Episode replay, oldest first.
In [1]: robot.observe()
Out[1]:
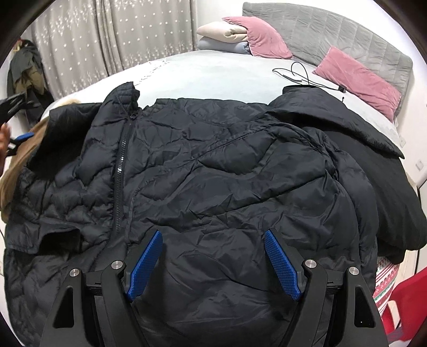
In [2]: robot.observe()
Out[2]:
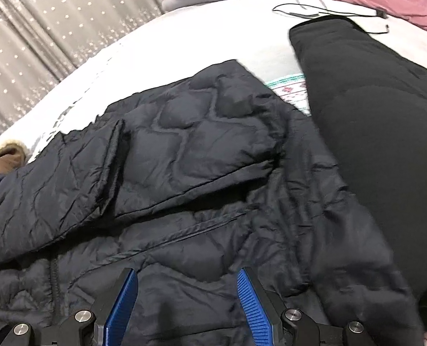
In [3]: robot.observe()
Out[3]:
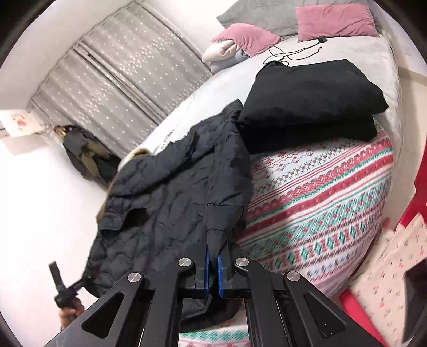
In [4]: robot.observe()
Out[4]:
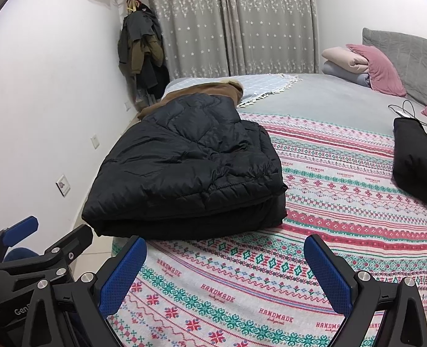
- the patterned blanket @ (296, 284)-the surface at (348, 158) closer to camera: The patterned blanket @ (296, 284)
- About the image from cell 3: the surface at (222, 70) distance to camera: 1399 millimeters
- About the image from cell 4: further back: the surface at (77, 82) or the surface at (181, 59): The surface at (181, 59)
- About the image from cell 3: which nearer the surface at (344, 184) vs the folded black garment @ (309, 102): The surface at (344, 184)
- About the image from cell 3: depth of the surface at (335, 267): 134 millimeters
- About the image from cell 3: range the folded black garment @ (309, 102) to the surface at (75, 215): 1928 millimeters
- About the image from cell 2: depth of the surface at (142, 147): 224 millimeters
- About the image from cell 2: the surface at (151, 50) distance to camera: 630 millimeters
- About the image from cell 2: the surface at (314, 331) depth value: 59 millimeters
